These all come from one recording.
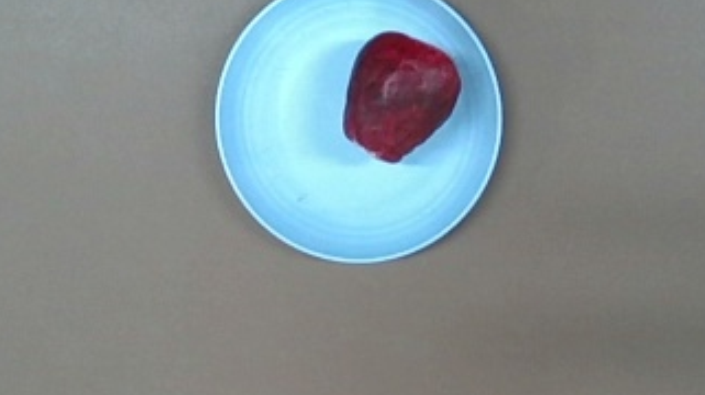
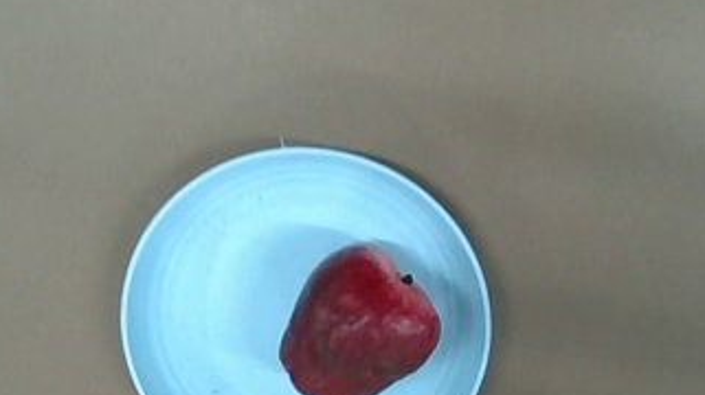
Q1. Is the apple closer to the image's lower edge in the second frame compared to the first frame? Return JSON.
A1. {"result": "yes"}

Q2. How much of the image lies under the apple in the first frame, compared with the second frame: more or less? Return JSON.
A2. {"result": "more"}

